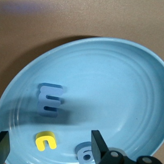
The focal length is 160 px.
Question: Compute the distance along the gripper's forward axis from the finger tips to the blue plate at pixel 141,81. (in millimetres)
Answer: About 16 millimetres

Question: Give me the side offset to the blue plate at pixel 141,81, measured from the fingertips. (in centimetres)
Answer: 10 centimetres to the right

